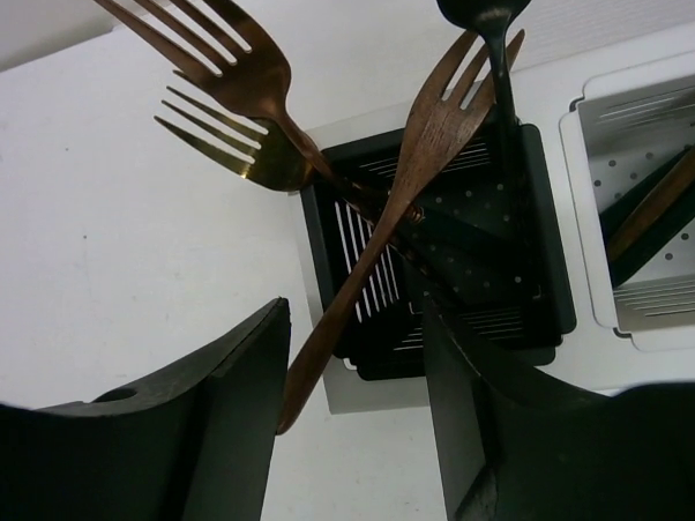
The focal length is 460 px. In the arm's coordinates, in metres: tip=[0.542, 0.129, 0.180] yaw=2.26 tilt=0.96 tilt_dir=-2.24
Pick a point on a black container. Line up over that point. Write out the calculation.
Black container: pixel (386, 347)
Spot straight below the gripper: (368, 302)
Gap right in the picture: about 0.000 m
Gap up in the picture: about -0.020 m
Picture right, in the arm's axes = (cos(yaw), sin(yaw)) = (cos(2.26), sin(2.26)) = (-0.636, 0.772)
Picture up, in the arm's axes = (-sin(yaw), cos(yaw)) = (-0.772, -0.636)
Move = gap right * picture right + gap up * picture up = 0.000 * (-0.636, 0.772) + (-0.020) * (-0.772, -0.636) = (0.015, 0.013) m
Goal = tip + move = (0.542, 0.129) + (0.015, 0.013) = (0.557, 0.142) m
Length of the move = sqrt(0.015^2 + 0.013^2) = 0.01985 m
Already lined up (within 0.02 m)? 0.01985 < 0.02, so yes
